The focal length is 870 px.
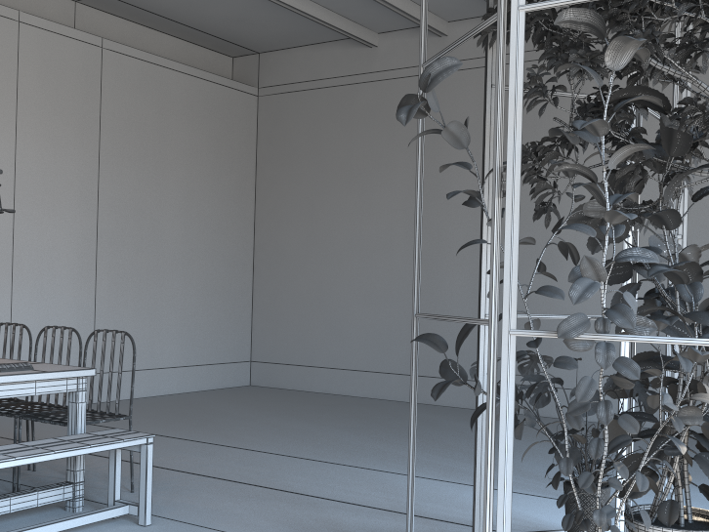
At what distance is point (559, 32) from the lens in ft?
12.5

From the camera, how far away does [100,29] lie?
9824 millimetres

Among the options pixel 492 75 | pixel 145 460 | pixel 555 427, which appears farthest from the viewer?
pixel 555 427

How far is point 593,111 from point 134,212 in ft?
22.3

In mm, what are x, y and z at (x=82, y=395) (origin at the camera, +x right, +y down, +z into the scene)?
(-1502, 718, 4793)

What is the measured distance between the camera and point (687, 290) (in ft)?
10.2

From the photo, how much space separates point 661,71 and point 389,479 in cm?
326

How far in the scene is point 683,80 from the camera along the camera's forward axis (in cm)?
360

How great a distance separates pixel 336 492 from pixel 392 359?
15.5 ft

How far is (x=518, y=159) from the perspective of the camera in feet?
9.81

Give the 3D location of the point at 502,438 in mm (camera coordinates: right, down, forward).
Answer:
(511, 597, 2966)

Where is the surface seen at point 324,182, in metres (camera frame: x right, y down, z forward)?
(-0.37, -1.03, 10.71)

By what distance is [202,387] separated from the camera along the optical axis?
10.5 meters

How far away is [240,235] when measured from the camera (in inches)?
437

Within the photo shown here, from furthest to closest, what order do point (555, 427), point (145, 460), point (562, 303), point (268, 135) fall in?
point (268, 135)
point (562, 303)
point (555, 427)
point (145, 460)

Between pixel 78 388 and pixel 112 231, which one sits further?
pixel 112 231

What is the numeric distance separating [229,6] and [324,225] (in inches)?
109

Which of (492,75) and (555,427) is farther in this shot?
(555,427)

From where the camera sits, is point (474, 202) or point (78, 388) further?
point (78, 388)

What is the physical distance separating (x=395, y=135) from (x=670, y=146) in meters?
6.76

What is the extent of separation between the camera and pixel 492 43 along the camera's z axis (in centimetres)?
410

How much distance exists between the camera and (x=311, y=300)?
10.8m

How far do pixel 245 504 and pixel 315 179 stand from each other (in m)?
6.27
